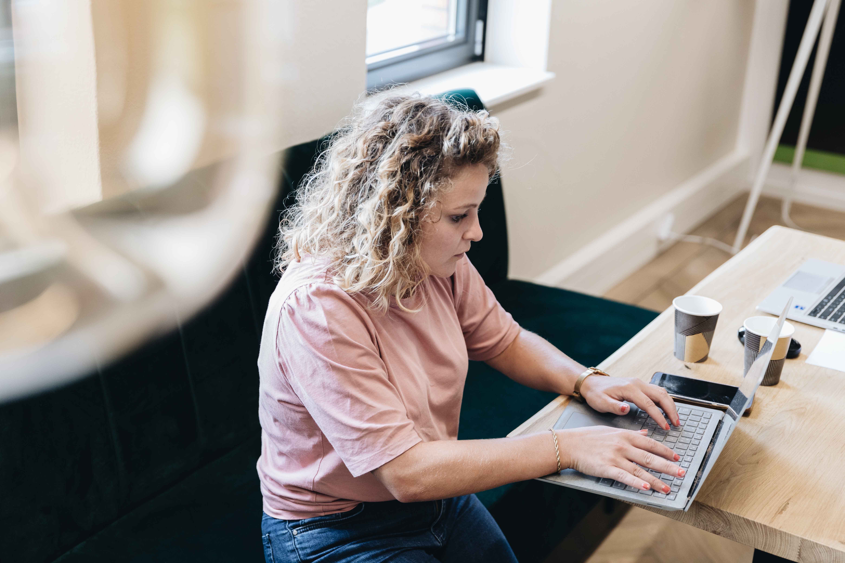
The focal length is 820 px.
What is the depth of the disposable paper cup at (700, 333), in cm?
140.6
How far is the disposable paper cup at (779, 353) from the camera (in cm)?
137.3
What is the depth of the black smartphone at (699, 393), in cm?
129.3
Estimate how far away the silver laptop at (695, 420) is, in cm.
115.3
